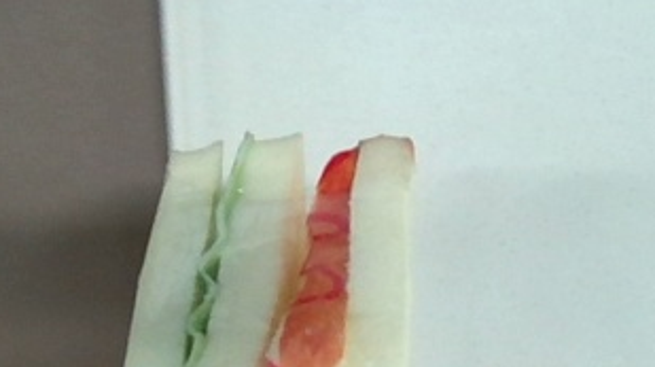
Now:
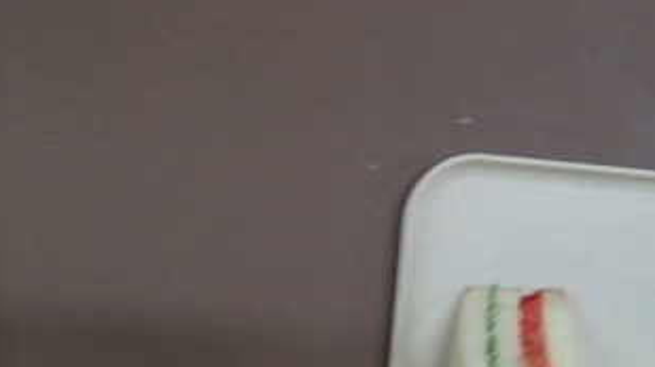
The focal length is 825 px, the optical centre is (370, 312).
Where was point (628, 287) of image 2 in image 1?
[537, 32]
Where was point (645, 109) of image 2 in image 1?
out of view
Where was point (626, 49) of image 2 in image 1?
out of view
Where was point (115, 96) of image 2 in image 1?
out of view
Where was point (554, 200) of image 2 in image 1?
out of view
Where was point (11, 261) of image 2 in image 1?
out of view
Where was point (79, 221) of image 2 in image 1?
out of view
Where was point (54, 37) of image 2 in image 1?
out of view
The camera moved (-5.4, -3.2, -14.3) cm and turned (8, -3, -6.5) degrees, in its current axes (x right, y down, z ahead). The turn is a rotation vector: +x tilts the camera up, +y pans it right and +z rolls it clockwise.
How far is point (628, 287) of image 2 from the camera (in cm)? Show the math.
Match in image 1: (537, 32)
Lens distortion: small
Corrected for the turn = (537, 32) rotated by (-8, 3, 6.5) degrees = (599, 175)
Shift in y = 175 - 287 = -112 px
Pixels from centre = 175 - 312 = -137 px
Depth = (focal length * move down - pixels from centre * move ahead) / shift = (825 * (-3.2) - (-137) * (-14.3)) / (-112) = (-2640 - 1959.1) / (-112) = -4599.1 / (-112) = 41.1 cm
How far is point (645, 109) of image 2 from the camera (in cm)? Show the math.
Match in image 1: out of view, so can't triangulate
Estimated depth: about 39.9 cm
